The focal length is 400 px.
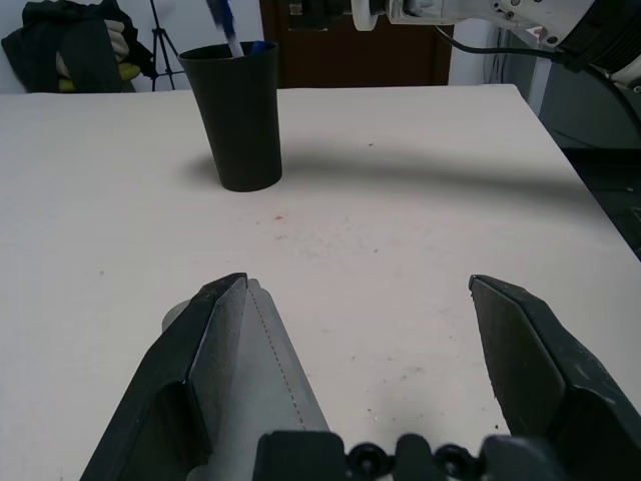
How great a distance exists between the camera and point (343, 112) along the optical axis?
1.767 feet

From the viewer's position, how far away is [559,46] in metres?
0.266

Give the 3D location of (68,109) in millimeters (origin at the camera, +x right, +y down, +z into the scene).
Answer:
(-440, -237, 677)

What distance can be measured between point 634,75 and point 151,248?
1.179 ft

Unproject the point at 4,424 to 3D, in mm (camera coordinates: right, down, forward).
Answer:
(-150, 85, 185)

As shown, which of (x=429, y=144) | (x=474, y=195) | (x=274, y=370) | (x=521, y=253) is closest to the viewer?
(x=274, y=370)

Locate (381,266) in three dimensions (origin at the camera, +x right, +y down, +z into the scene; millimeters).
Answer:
(40, 14, 261)

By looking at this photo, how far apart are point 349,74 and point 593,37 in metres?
1.835

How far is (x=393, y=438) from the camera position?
0.544ft

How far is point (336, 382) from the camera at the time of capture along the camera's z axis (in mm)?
191

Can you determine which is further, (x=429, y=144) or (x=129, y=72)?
(x=129, y=72)

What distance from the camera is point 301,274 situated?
261 mm

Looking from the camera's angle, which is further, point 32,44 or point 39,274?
point 32,44

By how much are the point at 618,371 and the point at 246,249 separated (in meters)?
0.228

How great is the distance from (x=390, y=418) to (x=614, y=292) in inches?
6.12

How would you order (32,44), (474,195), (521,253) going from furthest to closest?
(32,44) > (474,195) > (521,253)

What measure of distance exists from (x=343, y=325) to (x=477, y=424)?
8.3cm

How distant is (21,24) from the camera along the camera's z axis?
56.27 inches

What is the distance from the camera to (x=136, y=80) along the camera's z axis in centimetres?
204.1

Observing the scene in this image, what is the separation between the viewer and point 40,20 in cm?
136.8

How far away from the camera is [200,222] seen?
1.065 feet

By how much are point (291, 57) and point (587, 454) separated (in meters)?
2.134

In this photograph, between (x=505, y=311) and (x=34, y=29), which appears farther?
(x=34, y=29)
